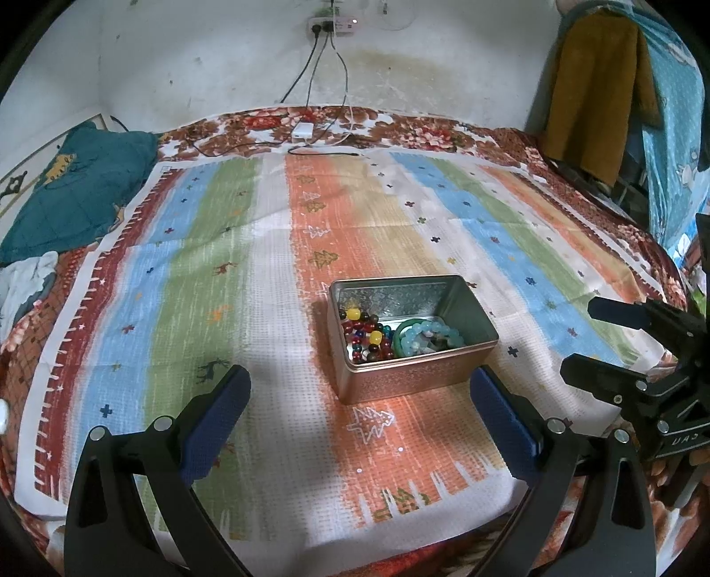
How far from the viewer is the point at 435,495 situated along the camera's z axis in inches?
6.45

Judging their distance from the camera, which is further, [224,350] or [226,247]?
[226,247]

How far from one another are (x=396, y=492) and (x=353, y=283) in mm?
186

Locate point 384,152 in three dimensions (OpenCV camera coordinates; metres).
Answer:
(0.073, -0.429, 0.752)

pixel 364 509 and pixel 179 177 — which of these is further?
pixel 179 177

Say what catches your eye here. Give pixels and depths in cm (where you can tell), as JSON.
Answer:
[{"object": "pale blue bead bracelet", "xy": [430, 332]}, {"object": "rectangular open-topped metal tin", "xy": [411, 342], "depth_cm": 28.4}]

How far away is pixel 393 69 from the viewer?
82.8 centimetres

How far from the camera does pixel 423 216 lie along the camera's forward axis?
48.7 centimetres

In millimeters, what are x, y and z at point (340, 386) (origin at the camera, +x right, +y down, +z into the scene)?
(-17, 80, 225)

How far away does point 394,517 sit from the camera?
0.496 feet

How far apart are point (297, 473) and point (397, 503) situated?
0.081m

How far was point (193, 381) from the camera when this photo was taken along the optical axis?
21.6cm

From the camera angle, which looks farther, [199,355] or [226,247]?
[226,247]

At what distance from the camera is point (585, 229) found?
0.631 meters

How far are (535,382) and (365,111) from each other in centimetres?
104.9

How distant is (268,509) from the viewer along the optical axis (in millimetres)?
145

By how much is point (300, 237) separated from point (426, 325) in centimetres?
23.4

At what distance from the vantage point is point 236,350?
250mm
